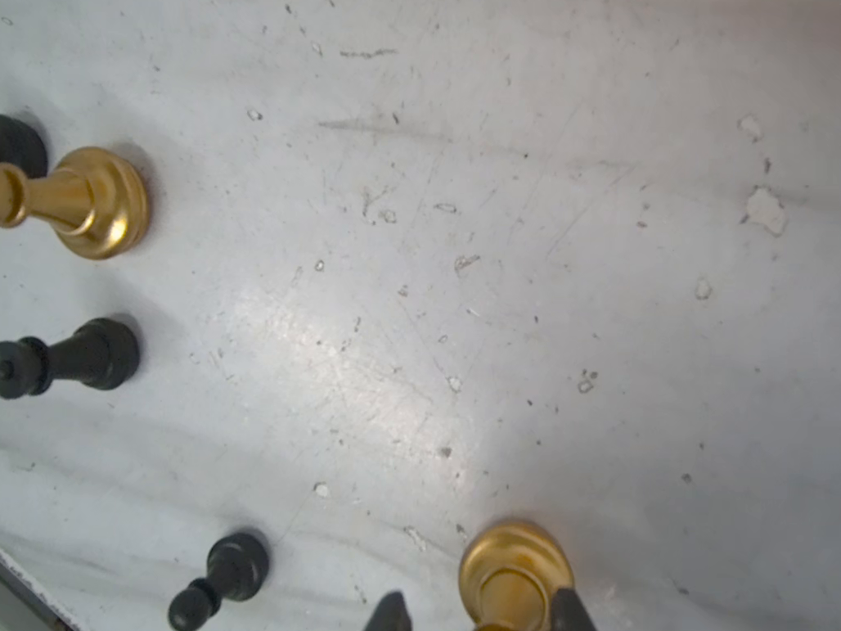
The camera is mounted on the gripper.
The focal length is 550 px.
Operator: Suppose I mirror this picture across its horizontal axis. Would the gold bishop near (52, 201) then appear on the right or left?
(A) left (B) right
Robot: A
Operator: Say someone nudges the gold bishop near (52, 201) straight toward the middle of the picture. Would it slide right or left?
(A) right (B) left
Robot: A
